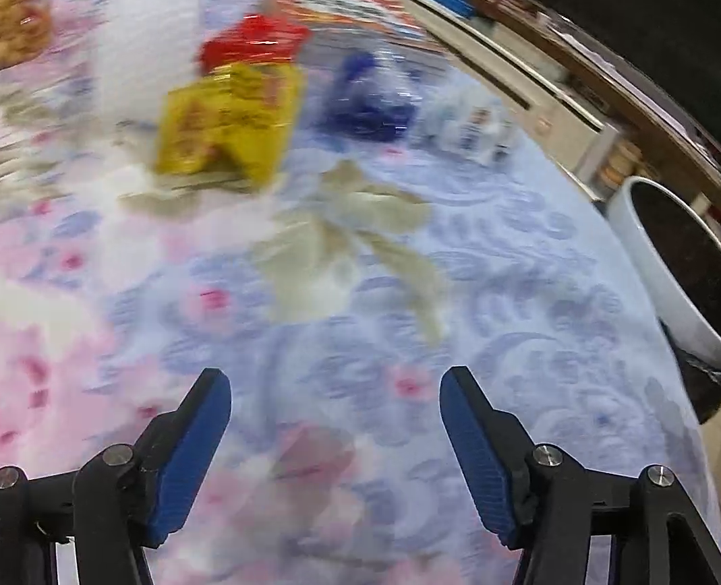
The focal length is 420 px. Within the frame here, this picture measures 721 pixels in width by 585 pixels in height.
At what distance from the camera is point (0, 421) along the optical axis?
0.330 feet

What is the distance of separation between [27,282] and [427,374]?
17.1 cm

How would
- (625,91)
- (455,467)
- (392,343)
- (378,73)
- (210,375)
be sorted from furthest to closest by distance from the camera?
(625,91) → (378,73) → (392,343) → (455,467) → (210,375)

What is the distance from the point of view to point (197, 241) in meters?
0.166

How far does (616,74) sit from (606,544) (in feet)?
4.497

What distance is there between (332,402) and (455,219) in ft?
0.415

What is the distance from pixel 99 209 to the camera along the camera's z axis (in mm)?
158

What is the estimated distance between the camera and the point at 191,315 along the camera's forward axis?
0.148 m

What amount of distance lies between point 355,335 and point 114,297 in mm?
97

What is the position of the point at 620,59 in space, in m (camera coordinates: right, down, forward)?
(0.885, -0.750, 1.024)

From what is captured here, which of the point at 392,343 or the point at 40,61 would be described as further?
the point at 40,61

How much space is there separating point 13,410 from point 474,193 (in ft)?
0.847

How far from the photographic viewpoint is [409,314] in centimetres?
18.0

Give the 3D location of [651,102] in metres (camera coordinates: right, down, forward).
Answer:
(0.922, -0.567, 0.957)

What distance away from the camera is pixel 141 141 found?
0.191 meters

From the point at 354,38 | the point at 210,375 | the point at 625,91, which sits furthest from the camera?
the point at 625,91

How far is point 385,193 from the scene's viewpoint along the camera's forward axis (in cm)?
21.8

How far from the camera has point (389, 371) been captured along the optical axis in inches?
6.35

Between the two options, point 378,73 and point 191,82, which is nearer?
point 191,82

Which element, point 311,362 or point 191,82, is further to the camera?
point 191,82

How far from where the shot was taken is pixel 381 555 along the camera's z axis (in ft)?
0.390

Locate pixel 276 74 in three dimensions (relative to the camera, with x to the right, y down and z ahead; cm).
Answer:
(-3.8, -10.3, 17.4)

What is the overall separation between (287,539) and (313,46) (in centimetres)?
33.1
